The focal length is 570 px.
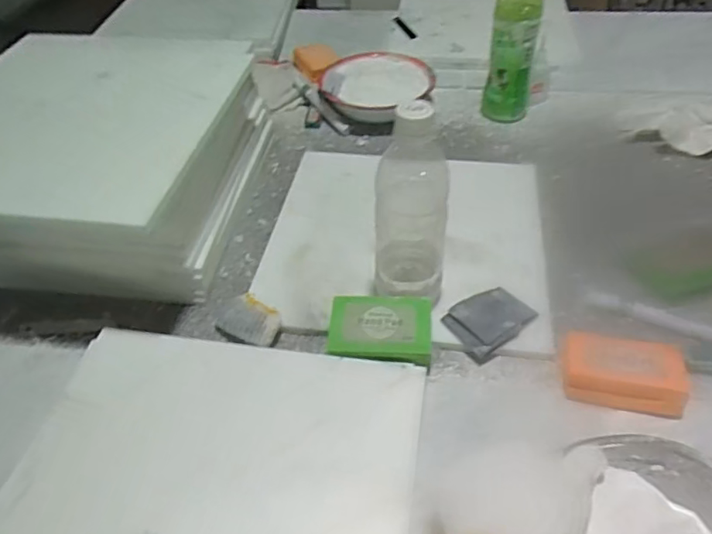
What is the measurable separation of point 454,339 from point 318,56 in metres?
0.55

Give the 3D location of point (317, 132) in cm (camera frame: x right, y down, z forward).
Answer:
(-5.5, -19.2, 82.2)

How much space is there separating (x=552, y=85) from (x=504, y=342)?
0.51 m

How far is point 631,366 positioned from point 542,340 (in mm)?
82

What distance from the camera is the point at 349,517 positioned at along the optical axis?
41.5cm

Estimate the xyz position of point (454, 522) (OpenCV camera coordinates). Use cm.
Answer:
(6.0, 15.6, 35.1)

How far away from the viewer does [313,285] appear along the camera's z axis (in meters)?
0.59

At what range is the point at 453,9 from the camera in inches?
40.73

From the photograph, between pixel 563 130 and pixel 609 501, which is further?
pixel 563 130

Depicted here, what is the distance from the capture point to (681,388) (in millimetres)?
467

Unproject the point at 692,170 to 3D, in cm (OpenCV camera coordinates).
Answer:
(42.2, -12.1, 72.2)

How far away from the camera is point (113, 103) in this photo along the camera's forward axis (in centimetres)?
63.4

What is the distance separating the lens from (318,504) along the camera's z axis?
423 mm

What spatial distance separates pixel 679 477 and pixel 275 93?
2.392ft

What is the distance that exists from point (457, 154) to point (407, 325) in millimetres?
334

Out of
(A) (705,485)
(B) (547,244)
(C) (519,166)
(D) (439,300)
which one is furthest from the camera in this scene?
(C) (519,166)

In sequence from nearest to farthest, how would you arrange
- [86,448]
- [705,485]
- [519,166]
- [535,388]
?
[705,485], [86,448], [535,388], [519,166]

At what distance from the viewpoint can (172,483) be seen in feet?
1.43

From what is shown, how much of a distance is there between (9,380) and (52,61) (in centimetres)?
32.8

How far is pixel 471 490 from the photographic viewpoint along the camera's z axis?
369 mm

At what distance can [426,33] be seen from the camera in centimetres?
97.0

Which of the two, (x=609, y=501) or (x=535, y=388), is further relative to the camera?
(x=535, y=388)
